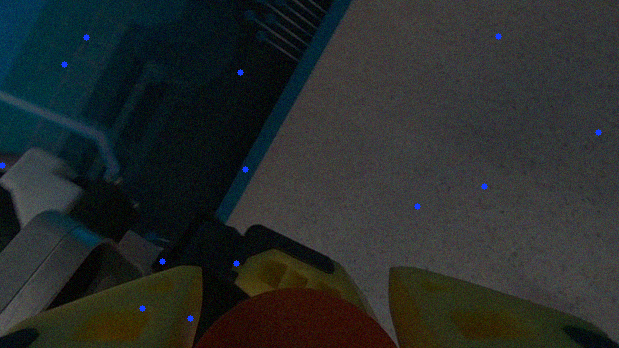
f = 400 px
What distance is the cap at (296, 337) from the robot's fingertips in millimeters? 15 millimetres
